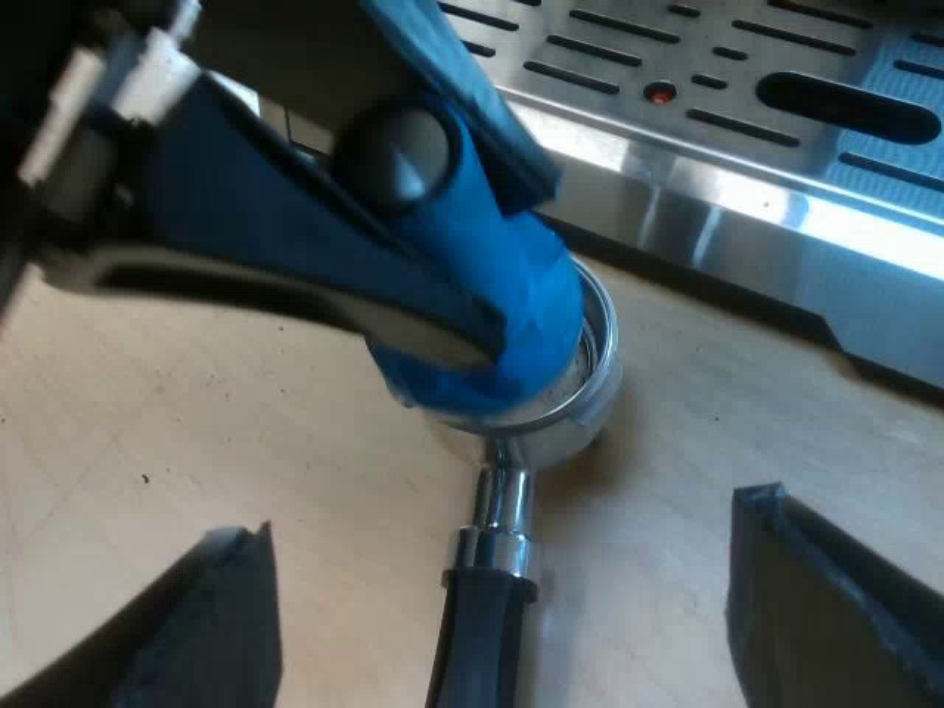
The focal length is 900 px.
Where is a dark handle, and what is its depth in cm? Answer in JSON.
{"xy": [480, 633], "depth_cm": 22.5}
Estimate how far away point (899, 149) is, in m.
0.266
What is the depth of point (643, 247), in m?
0.297
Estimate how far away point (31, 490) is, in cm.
30.6
